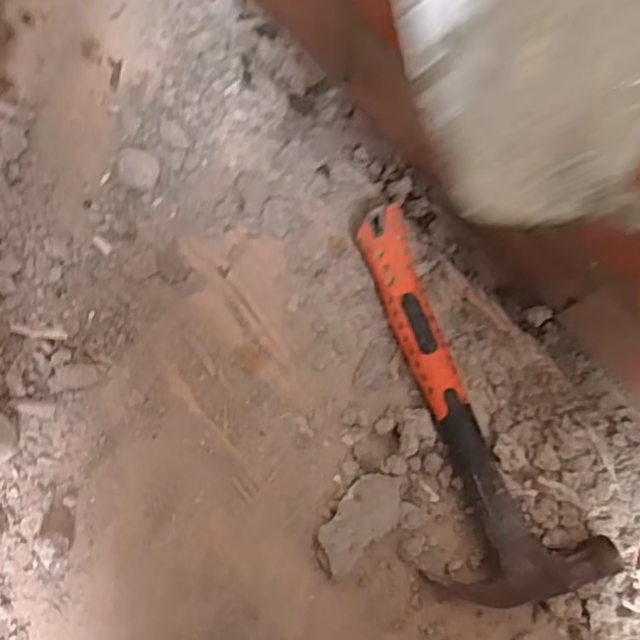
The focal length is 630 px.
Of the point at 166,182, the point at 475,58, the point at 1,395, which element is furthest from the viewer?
the point at 166,182

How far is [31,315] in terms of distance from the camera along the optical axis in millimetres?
491

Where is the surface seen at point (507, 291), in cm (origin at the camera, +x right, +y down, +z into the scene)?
(14.6, -1.4, 57.1)

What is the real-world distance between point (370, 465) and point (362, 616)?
0.384 ft

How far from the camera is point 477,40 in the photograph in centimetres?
26.1

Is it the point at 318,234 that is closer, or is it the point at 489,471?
the point at 489,471

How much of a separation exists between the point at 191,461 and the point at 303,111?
0.305 meters

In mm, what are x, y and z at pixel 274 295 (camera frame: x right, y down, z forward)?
(-40, -15, 524)

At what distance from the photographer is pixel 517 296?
56.8cm

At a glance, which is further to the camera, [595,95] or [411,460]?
[411,460]

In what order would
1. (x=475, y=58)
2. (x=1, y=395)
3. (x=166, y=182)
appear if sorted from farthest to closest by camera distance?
(x=166, y=182) > (x=1, y=395) > (x=475, y=58)

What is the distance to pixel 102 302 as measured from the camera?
504 millimetres

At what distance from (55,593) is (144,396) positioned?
0.570 ft

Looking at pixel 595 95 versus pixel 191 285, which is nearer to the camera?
pixel 595 95

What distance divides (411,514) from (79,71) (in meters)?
0.460

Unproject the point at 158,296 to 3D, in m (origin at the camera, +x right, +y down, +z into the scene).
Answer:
(-0.133, -0.016, 0.512)

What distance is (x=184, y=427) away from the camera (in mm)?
487

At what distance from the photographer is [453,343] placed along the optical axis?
53.4 centimetres

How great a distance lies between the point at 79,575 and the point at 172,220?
0.300m

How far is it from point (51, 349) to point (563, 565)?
41.8 centimetres

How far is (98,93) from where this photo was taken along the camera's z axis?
1.829ft

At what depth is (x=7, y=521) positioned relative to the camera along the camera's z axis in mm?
445

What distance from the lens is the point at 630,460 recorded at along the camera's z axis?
52.9 centimetres
